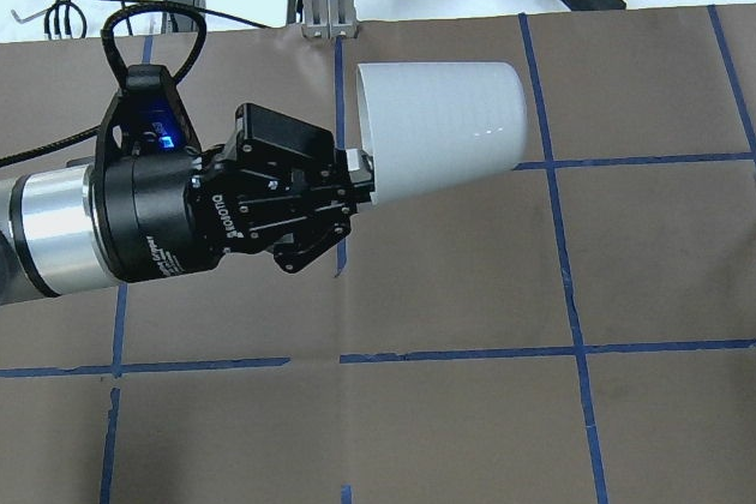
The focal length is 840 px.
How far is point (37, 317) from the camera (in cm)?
92.9
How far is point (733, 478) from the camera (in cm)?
80.8
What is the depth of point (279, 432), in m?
0.856
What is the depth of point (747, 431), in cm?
83.0
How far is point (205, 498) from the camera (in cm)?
83.0
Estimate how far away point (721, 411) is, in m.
0.837
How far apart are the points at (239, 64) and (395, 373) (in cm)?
47.0
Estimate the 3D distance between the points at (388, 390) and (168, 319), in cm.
25.2
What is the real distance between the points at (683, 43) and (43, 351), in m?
0.850
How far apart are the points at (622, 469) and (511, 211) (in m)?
0.314
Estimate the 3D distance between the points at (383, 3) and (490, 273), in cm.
52.0
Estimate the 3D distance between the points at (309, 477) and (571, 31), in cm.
65.7
